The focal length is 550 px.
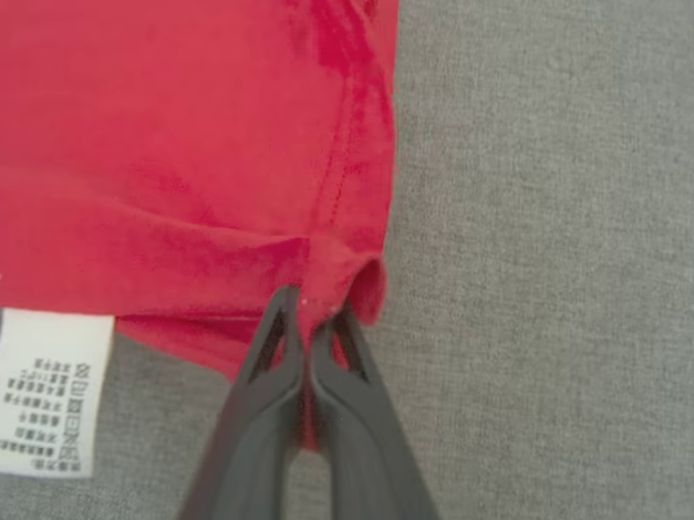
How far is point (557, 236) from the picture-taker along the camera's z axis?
176mm

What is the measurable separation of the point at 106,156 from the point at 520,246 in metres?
0.134

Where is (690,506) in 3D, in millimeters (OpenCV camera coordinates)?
(102, 73, 158)

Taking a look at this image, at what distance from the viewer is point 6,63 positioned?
7.00 inches

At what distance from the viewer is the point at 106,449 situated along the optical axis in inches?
5.86

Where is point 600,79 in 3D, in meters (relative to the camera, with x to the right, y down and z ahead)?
(0.090, -0.064, 0.196)

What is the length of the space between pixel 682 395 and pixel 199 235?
0.506 feet

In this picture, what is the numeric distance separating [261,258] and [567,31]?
0.464ft

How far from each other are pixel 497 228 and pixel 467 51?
2.60 inches

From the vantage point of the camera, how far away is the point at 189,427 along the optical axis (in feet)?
0.501

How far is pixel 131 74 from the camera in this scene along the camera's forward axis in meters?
0.180

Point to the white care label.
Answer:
[39,395]

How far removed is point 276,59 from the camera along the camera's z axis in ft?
0.607

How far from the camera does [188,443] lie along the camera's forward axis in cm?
15.2

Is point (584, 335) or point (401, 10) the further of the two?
point (401, 10)

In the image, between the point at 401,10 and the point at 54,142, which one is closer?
the point at 54,142

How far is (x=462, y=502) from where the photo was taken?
0.502 ft
